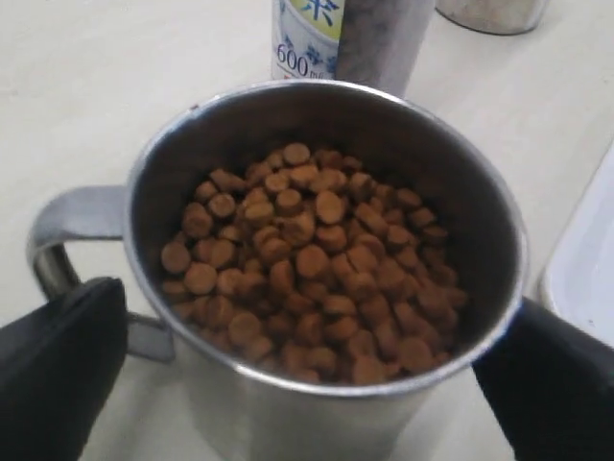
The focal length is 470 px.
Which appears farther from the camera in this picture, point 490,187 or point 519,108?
point 519,108

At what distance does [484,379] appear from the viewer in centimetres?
12.0

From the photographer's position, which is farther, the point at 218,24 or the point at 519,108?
the point at 218,24

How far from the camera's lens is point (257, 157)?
0.136m

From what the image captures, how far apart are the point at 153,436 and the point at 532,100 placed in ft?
0.825

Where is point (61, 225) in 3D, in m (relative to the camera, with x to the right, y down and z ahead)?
(-0.051, 0.003, 0.099)

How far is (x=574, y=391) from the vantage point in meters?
0.082

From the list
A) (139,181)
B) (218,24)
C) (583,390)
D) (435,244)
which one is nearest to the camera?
(583,390)

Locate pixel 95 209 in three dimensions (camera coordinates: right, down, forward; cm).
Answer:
(-4.5, 0.0, 10.1)

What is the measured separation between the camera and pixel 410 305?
0.109 metres

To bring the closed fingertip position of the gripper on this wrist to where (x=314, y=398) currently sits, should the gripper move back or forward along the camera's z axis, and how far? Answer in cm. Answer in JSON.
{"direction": "back", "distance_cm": 4.3}

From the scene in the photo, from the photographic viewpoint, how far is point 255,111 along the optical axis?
5.12 inches

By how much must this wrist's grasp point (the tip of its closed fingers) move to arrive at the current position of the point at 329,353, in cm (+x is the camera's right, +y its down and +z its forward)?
(0.4, -0.1, -1.7)

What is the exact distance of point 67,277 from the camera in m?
0.120

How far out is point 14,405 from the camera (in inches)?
3.10

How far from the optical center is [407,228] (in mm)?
127

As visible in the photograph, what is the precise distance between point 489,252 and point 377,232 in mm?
27

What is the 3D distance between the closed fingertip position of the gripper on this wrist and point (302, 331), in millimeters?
16

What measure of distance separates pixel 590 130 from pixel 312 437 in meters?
0.237

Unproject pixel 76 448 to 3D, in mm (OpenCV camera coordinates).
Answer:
(-47, 50, 99)

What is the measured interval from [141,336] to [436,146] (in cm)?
9.8

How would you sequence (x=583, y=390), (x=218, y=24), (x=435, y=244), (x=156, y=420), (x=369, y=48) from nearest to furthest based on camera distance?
(x=583, y=390) → (x=435, y=244) → (x=156, y=420) → (x=369, y=48) → (x=218, y=24)

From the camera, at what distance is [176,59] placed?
27.3 centimetres

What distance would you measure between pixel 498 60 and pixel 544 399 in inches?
9.81

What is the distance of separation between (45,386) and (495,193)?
0.100 meters

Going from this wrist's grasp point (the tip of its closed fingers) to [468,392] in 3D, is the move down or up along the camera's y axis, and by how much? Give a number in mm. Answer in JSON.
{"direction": "down", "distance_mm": 29}

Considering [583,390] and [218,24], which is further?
[218,24]
